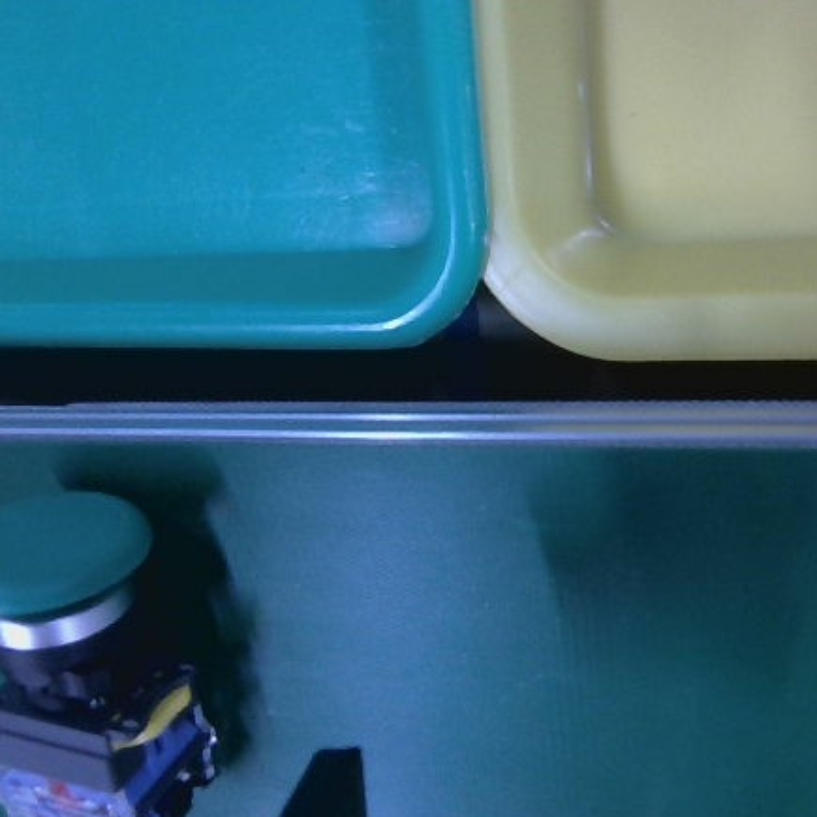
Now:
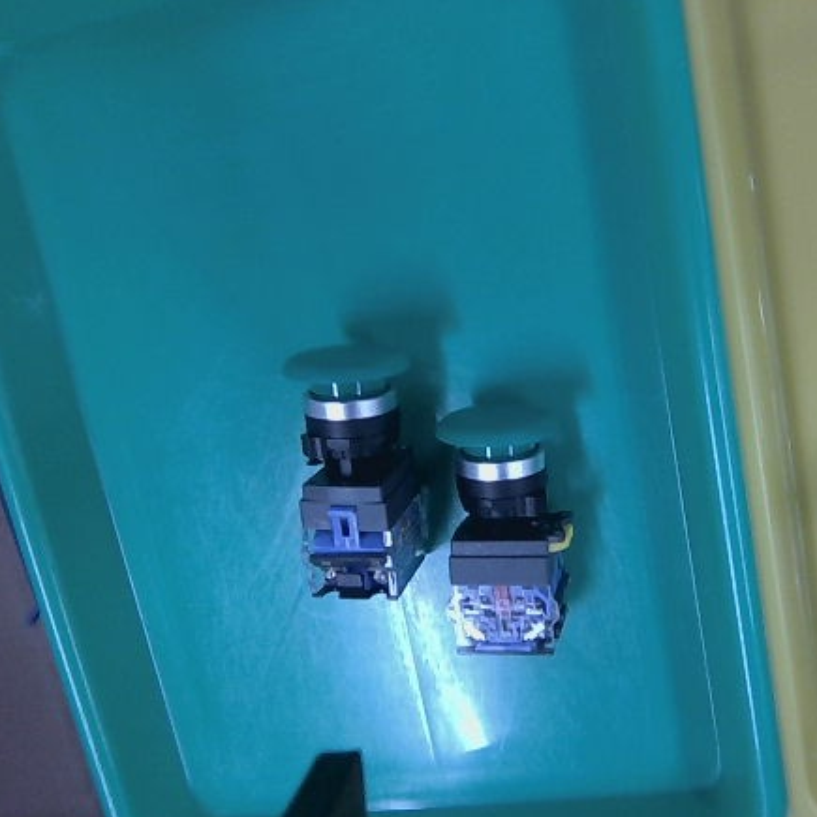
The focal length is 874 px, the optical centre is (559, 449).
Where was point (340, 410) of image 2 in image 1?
out of view
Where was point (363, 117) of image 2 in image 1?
out of view
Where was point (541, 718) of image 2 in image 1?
[212, 130]
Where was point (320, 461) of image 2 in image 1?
out of view
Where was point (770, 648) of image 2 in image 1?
out of view
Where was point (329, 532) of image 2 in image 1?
out of view
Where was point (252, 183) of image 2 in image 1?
out of view
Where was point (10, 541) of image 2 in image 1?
out of view
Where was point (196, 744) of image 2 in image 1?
out of view
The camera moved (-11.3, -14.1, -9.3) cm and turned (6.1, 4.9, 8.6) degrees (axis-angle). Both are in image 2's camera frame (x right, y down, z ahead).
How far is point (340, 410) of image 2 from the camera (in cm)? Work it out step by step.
Same point in image 1: out of view, so can't triangulate
Depth: about 26.0 cm
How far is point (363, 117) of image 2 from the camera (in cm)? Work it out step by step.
Same point in image 1: out of view, so can't triangulate
Depth: about 27.8 cm
